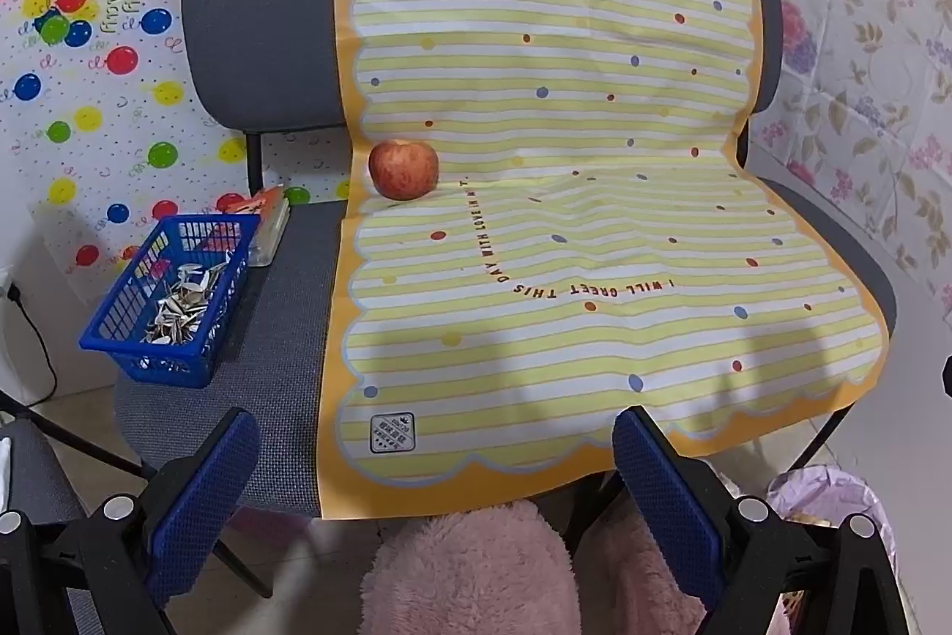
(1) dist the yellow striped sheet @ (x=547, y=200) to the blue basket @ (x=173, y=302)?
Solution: 16 in
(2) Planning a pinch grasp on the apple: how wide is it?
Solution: 3 in
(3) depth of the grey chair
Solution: 17 in
